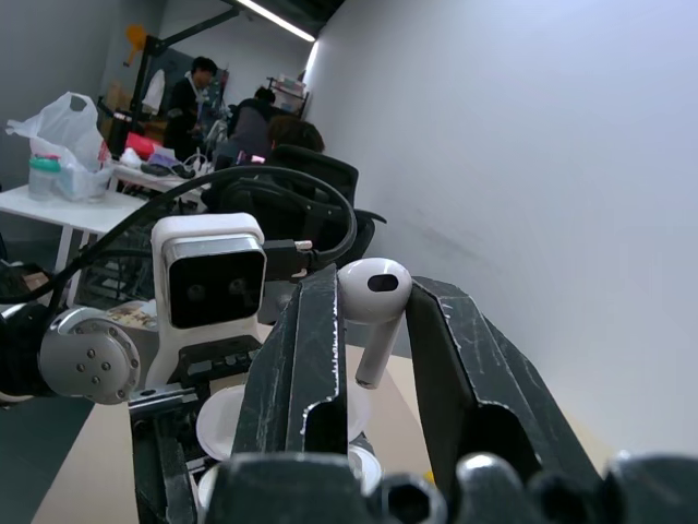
<question>Where along the depth axis is the earbuds at x=373, y=301, counting from the camera? No need to be exact. Don't use digits.</question>
<answer>nine centimetres</answer>
<question>In terms of distance from the camera, does the spot at x=402, y=295 exceed the spot at x=464, y=374?</question>
<answer>yes</answer>
<question>The spot at x=203, y=236 and the spot at x=431, y=282: which one is nearer to the camera?</question>
<answer>the spot at x=431, y=282</answer>
<question>Range to the spot at x=307, y=456? No need to be exact. Don't use digits.</question>
<answer>five centimetres</answer>
<question>How much distance separates the camera from the spot at x=164, y=373? No need to be exact. Don't use digits.</question>
<answer>nineteen centimetres</answer>
<question>Let me know the depth of the spot at x=349, y=238. No need to be exact. Don't use digits.</question>
<answer>twenty-four centimetres</answer>
<question>how far between the spot at x=307, y=456 and the earbuds at x=373, y=301
No need to be exact. Don't use digits.</question>
<answer>five centimetres</answer>
<question>Please estimate how far the spot at x=431, y=282 lies from the spot at x=349, y=238. No need to be exact. Don't use digits.</question>
<answer>fifteen centimetres</answer>
